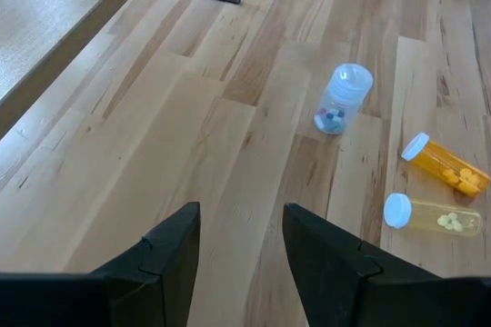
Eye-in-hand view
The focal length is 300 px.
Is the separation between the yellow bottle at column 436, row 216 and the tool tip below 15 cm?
Nope
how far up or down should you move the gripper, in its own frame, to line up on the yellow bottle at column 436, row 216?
6.5 cm down
